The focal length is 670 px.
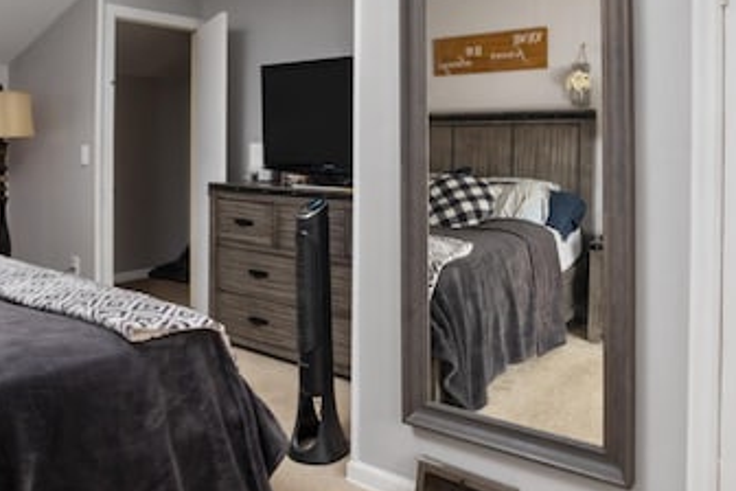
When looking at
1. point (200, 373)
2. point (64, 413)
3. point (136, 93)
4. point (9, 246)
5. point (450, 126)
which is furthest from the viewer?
point (136, 93)

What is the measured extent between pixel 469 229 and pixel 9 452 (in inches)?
58.8

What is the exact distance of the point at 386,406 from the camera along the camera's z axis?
99.6 inches

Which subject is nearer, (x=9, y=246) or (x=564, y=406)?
(x=564, y=406)

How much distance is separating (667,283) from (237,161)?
322 cm

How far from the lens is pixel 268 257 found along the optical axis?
3.79m

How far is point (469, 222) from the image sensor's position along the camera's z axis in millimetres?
2319

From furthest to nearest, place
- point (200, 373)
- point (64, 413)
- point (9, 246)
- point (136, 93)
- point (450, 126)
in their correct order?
1. point (136, 93)
2. point (9, 246)
3. point (450, 126)
4. point (200, 373)
5. point (64, 413)

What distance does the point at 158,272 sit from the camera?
5.90m

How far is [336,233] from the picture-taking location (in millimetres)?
3425

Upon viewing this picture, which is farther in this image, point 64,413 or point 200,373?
point 200,373

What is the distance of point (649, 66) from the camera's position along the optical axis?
187cm

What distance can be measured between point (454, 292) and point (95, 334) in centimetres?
118

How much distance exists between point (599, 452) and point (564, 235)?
62 cm

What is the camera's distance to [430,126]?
2.30 metres

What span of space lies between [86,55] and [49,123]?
25.2 inches

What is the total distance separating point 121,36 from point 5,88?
938 mm

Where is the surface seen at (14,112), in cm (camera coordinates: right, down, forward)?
(-232, -86, 416)

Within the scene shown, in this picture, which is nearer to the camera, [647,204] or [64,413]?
[64,413]

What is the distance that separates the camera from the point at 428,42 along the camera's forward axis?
2274 millimetres

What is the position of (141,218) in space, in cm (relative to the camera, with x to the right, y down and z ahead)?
(-204, -25, 590)

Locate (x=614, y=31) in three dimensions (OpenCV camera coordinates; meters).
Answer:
(0.69, -0.60, 1.89)

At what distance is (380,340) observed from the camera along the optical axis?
252 cm
